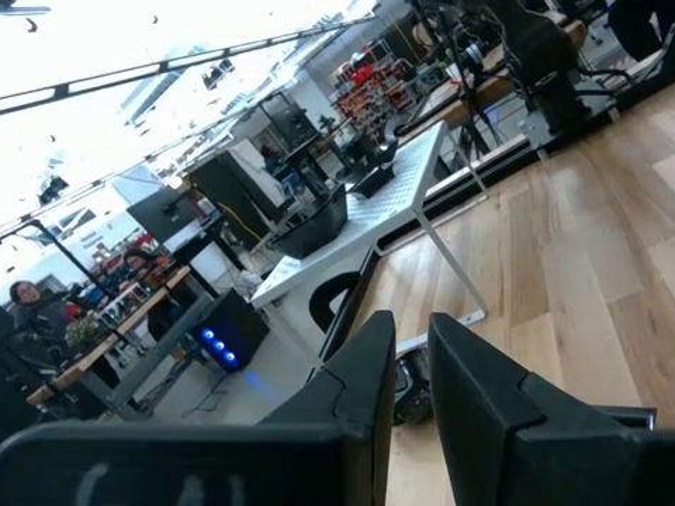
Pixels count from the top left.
**Can you tell how far the spot at (242, 24) is from the camera?**
about 15.3ft

**For the spot at (108, 229) and the spot at (478, 203), whose distance to the camera is larger?**
the spot at (108, 229)

**Which of the two, the spot at (58, 290) or the spot at (175, 189), is further from the camera?**
the spot at (175, 189)

**How much more distant than the spot at (388, 479) is the spot at (49, 279)?**
about 10.7ft

**Based on this photo, what's the distance between the spot at (175, 189) and the spot at (388, 479)?**
about 13.8ft

